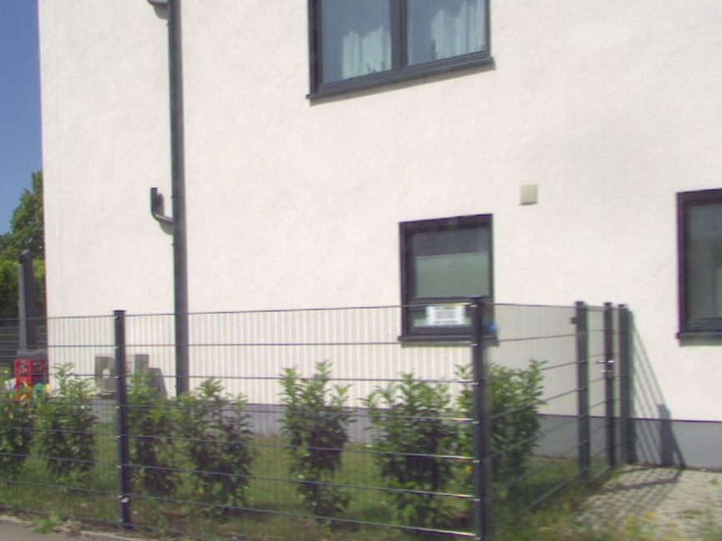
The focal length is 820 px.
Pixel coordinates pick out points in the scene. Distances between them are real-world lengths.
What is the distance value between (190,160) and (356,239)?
8.67 feet

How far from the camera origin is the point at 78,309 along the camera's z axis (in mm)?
11597

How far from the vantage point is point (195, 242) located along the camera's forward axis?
1067 centimetres

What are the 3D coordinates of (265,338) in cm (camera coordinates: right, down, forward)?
(-119, 81, 1012)

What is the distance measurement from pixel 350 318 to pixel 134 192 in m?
3.73

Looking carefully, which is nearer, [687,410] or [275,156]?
[687,410]

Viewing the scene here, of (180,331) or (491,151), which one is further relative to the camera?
(180,331)

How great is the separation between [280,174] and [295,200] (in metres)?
0.39

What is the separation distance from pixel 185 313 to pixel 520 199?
454 centimetres

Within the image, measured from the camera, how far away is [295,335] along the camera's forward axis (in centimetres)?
990

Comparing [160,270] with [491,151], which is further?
[160,270]

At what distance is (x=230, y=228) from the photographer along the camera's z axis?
10.4m

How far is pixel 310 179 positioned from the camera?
9880mm

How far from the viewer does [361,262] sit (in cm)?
957

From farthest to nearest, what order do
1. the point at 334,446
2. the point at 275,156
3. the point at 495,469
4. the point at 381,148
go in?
the point at 275,156, the point at 381,148, the point at 334,446, the point at 495,469

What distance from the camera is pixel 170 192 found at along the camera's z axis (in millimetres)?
10889

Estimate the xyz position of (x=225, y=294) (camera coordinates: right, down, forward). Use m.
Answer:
(-1.75, 0.29, 10.42)

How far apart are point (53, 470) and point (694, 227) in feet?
20.2

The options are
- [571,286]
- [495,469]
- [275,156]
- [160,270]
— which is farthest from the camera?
[160,270]

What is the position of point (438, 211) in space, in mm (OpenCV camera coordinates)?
(813, -607, 9166)

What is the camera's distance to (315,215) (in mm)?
9835

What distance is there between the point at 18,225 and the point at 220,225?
5682 cm

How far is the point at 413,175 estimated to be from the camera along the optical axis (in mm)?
9311
